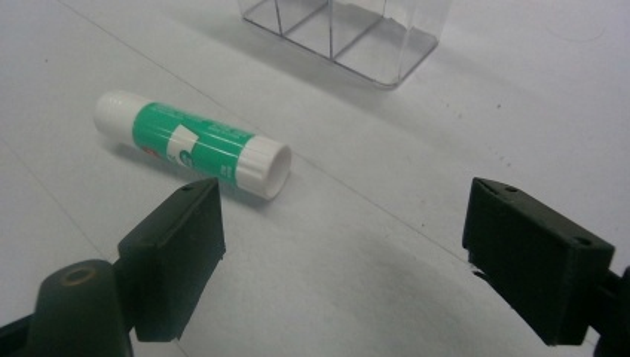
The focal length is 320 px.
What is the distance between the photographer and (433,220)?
0.471ft

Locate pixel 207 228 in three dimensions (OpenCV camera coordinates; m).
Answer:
(-0.028, 0.013, 0.085)

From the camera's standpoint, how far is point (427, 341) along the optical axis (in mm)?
119

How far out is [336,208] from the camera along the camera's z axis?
0.149 meters

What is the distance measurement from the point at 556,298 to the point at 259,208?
0.375 ft

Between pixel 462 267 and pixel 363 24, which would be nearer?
pixel 462 267

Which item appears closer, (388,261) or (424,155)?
(388,261)

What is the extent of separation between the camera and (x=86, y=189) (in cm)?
16.2

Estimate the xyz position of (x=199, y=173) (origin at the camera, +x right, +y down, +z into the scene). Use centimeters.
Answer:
(-5.8, -0.2, 16.2)

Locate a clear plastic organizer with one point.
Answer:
(349, 33)

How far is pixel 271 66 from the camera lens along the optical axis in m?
0.203

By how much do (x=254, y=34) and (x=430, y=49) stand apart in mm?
117

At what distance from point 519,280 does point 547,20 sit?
0.216 meters

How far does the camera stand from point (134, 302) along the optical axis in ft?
0.211

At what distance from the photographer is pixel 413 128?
17.1 centimetres

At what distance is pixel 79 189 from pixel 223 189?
74mm

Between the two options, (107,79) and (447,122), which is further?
(107,79)

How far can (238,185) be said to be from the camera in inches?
5.60
